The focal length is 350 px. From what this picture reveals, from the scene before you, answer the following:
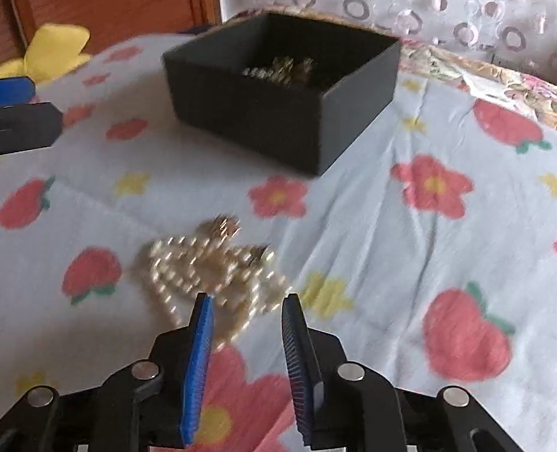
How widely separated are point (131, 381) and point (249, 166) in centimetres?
16.4

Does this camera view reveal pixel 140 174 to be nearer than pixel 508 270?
No

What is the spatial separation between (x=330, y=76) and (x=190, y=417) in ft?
0.893

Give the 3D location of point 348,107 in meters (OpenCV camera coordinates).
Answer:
(0.041, -0.068, 0.191)

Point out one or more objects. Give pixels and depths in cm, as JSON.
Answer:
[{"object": "black open box", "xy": [249, 115], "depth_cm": 20.0}, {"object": "yellow plush toy", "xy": [51, 53], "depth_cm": 51.2}]

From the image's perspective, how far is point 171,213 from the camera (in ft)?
0.613

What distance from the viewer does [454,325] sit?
14.0cm

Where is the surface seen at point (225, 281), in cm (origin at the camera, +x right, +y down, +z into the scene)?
(-2.4, 2.5, 15.3)

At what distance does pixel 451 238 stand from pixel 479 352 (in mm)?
65

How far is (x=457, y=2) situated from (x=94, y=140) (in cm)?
197.4

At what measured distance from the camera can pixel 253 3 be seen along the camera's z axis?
1.913m

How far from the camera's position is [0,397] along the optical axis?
4.31 inches

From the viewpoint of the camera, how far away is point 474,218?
182 mm

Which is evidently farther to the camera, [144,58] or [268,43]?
[144,58]

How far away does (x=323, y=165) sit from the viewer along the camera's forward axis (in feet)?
0.656

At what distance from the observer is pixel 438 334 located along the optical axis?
0.451ft

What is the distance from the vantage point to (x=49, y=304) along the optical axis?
146mm

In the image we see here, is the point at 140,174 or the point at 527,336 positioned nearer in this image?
the point at 527,336
